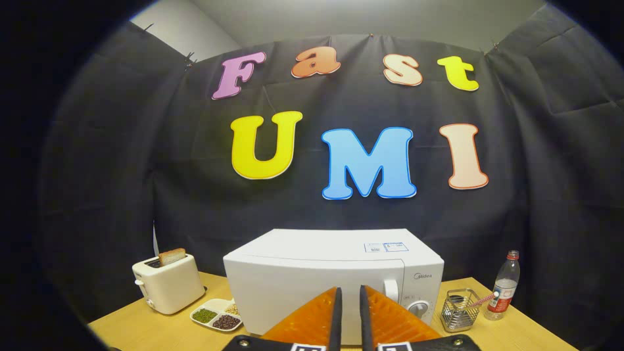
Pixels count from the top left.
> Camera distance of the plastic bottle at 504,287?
25.5 centimeters
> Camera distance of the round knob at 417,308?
26.7 centimeters
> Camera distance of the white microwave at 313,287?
31.1 centimeters
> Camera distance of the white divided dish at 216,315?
41.6 centimeters
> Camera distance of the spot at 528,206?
47.7 centimeters
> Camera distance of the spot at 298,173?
81.7 centimeters
